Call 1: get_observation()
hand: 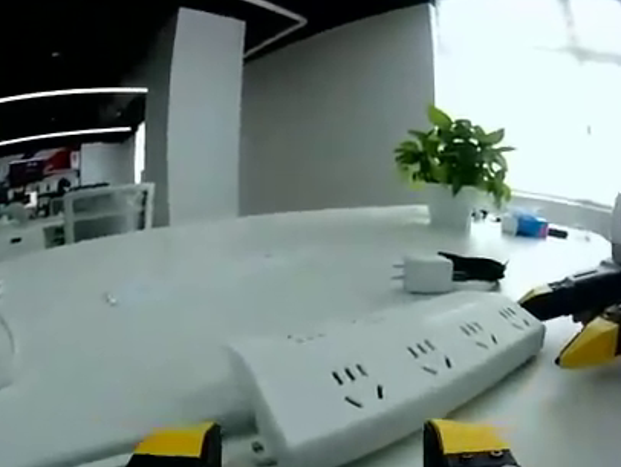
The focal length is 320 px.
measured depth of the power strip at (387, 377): 5.4 in
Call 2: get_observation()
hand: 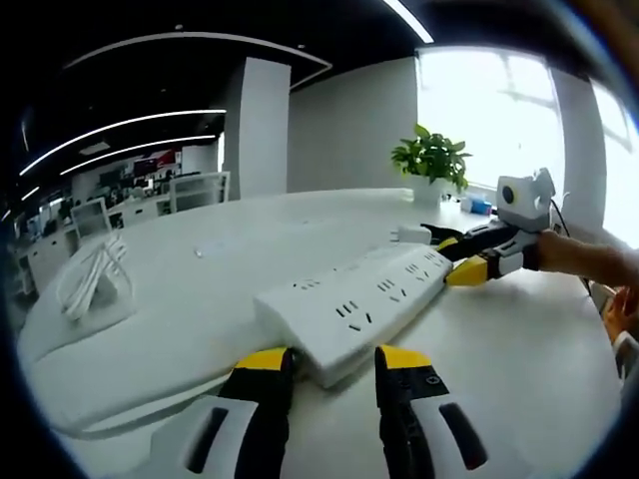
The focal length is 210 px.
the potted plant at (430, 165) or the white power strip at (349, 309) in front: the white power strip
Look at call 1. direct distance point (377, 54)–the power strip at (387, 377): 111.2 in
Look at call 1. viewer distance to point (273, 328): 9.6 in
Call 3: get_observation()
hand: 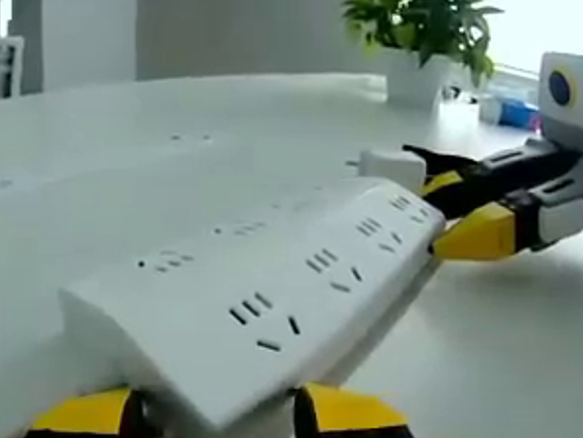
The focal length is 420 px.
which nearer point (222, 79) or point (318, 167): point (318, 167)
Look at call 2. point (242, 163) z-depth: 90.3 in
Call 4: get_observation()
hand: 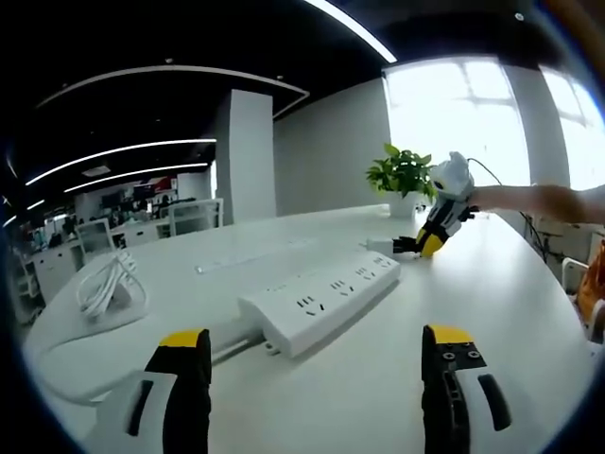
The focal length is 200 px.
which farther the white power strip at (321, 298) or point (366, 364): the white power strip at (321, 298)
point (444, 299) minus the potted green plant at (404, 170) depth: -24.4 in
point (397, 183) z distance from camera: 32.9 in
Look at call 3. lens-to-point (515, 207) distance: 8.0 in
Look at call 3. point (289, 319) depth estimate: 5.4 in
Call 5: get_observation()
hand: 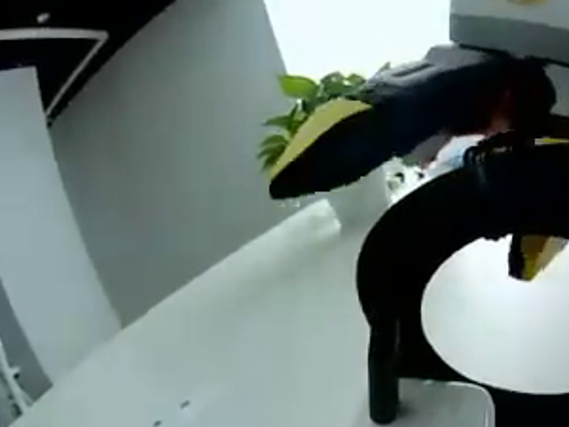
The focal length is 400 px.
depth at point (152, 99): 104.8 in
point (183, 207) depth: 108.4 in
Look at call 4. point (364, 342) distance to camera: 6.0 in
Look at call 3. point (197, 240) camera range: 6.3 in
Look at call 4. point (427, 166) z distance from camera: 31.4 in
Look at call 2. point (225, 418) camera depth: 1.8 in
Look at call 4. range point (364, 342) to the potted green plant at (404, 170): 34.0 in
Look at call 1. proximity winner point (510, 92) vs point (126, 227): point (126, 227)
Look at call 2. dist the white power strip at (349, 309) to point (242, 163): 104.9 in
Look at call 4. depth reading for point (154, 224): 61.2 in
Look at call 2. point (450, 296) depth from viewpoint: 7.7 in
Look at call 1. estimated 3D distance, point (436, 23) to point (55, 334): 112.1 in
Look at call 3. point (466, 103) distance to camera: 44.6 in
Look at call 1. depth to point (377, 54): 94.9 in
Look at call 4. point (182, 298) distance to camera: 9.0 in
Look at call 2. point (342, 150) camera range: 103.9 in
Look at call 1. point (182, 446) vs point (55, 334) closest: point (182, 446)
